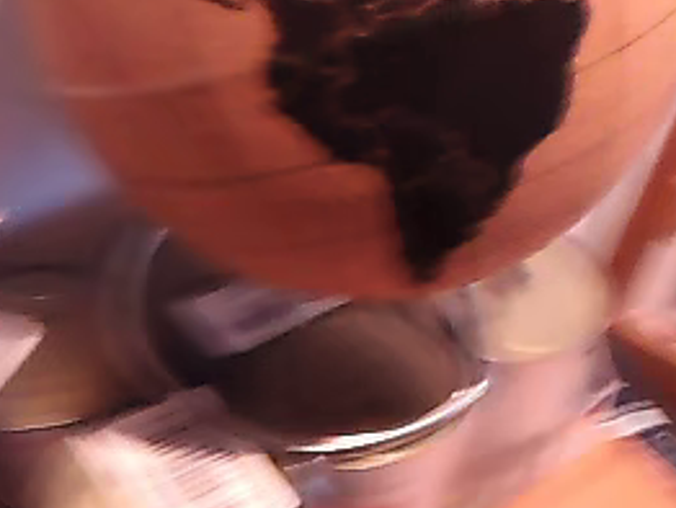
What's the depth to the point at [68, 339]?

57.5 cm

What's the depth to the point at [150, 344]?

57.6 cm

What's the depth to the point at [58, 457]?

51.9 cm

